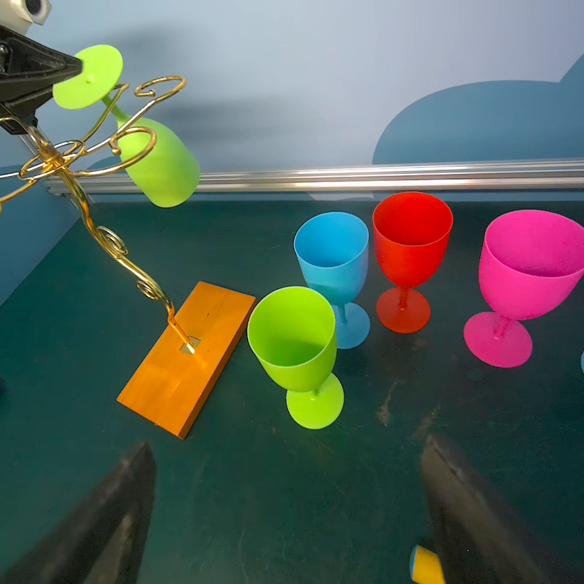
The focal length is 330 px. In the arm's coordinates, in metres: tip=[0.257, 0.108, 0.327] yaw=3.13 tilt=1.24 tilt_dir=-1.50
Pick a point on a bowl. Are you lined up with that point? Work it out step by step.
Bowl: pixel (159, 167)
Spot straight below the gripper: (350, 558)
Error right in the picture: about -0.160 m
Error up in the picture: about 0.321 m
Picture right, in the arm's axes = (cos(yaw), sin(yaw)) = (cos(3.13), sin(3.13)) = (-1.000, 0.012)
Picture up, in the arm's axes = (-sin(yaw), cos(yaw)) = (-0.012, -1.000)
Move = error right * picture right + error up * picture up = -0.160 * (-1.000, 0.012) + 0.321 * (-0.012, -1.000) = (0.156, -0.323) m
Goal = tip + move = (0.257, 0.108) + (0.156, -0.323) = (0.413, -0.215) m
Distance to move = sqrt(0.156^2 + (-0.323)^2) = 0.359 m
Lined up (within 0.02 m)? 0.359 >= 0.02, so no
